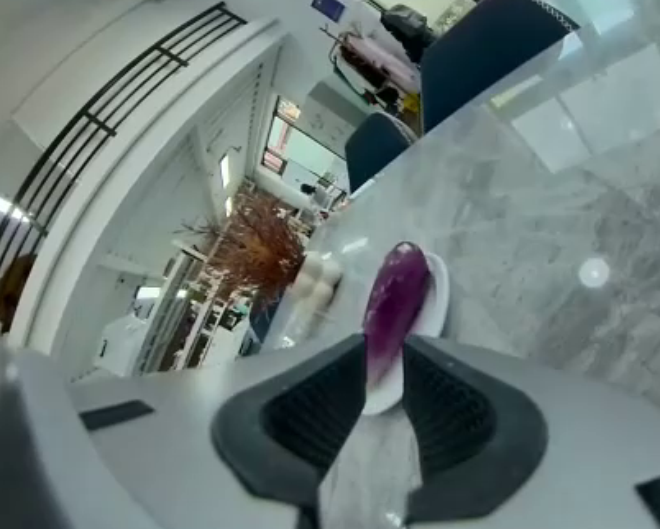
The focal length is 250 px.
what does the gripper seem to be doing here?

it seems to be picking up an eggplant from a white dish or putting it down there.

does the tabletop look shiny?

yes, the tabletop is glossy and reflects the lights.

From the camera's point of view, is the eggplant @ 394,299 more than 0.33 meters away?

no

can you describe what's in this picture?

a tilted wide-angle view shows a gripper's dark jaws around a purple eggplant by a white dish on a glossy marbled table, with dark chairs, a bunch of reddish-brown dried branches and a bright white room behind.

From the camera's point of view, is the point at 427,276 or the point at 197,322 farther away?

the point at 197,322

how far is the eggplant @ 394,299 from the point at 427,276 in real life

0.04 meters

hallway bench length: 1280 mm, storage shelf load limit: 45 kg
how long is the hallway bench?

the hallway bench is 1280 mm long.

